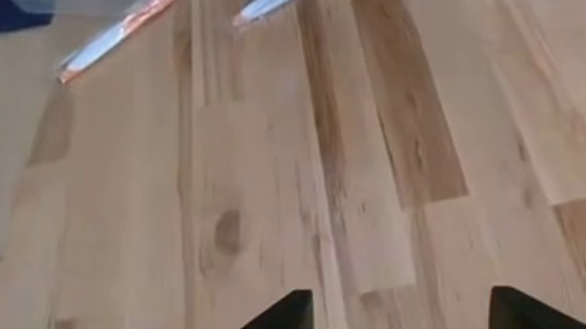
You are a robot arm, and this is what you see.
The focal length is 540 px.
Operator: what's the real distance the spot at (394, 81) to the spot at (191, 66)
Reply in plain English.
Robot: The spot at (394, 81) and the spot at (191, 66) are 6.3 in apart.
Operator: Tell me the distance from the viewpoint to the spot at (480, 55). Reply in plain English.
Robot: The spot at (480, 55) has a depth from the camera of 15.0 in.
Operator: What's the front-to-back distance from the spot at (417, 268) to the spot at (191, 66), relative to the camera? Reply in plain English.
Robot: From the camera, the spot at (191, 66) is more distant than the spot at (417, 268) by 5.5 in.
Operator: does the spot at (404, 37) exceed 8.7 in in distance from the camera
Robot: Yes.
Operator: Determine the distance from the spot at (164, 220) to the spot at (404, 37). Reply in plain English.
Robot: Going straight from the spot at (164, 220) to the spot at (404, 37) covers 8.6 in.
Operator: From the spot at (417, 268), how far is the spot at (287, 118)? Reply in plain English.
Robot: A straight line from the spot at (417, 268) to the spot at (287, 118) would be 5.8 in long.
Operator: Distance of the spot at (287, 118) from the lens? Reply in plain English.
Robot: The distance between the camera and the spot at (287, 118) comes out to 15.3 in.
